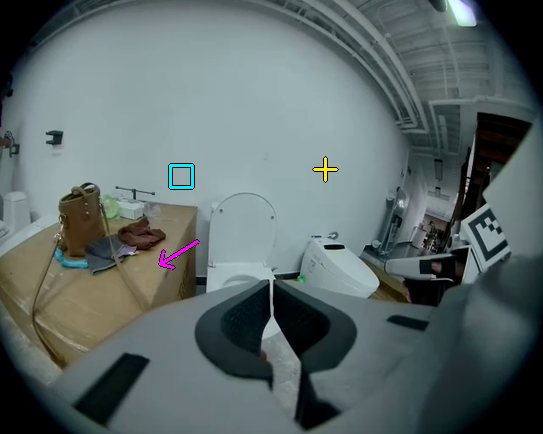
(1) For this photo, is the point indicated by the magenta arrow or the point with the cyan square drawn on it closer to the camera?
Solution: the point indicated by the magenta arrow
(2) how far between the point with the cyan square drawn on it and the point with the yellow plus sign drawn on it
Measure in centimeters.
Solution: 107.3 centimetres
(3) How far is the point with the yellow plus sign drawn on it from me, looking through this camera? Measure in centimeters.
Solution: 102.2 centimetres
